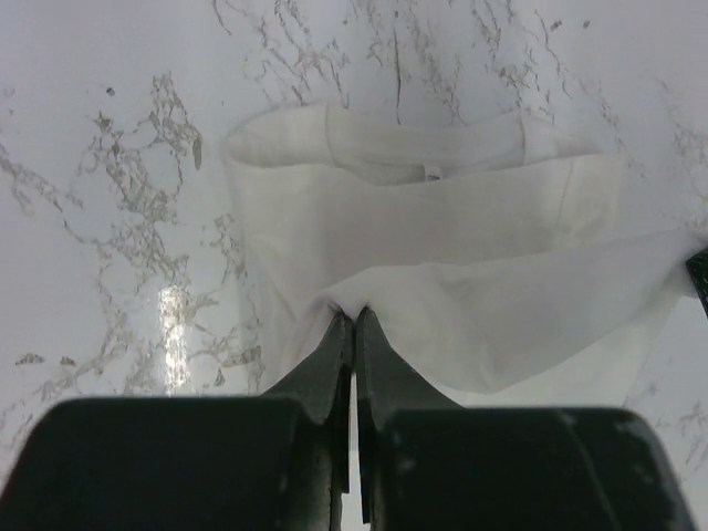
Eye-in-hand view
Does the surface at 368,404 appear deeper in the image than the surface at 680,166?
A: No B: Yes
A: No
Where along the depth axis is the surface at 341,125, counting from the camera?
A: 0.292 m B: 0.600 m
A: 0.292 m
Tell me how far into the scene the surface at 112,38 sits, measured from the camera.
A: 0.262 m B: 0.391 m C: 0.584 m
A: 0.262 m
Find the depth of the surface at 471,62.
A: 0.168 m B: 0.308 m C: 0.567 m
B: 0.308 m
How much distance separates the camera from the surface at 658,133?
A: 0.342 m B: 0.579 m
A: 0.342 m
Give the depth of the surface at 185,70 relative to the camera.
A: 0.552 m B: 1.122 m C: 0.272 m
C: 0.272 m
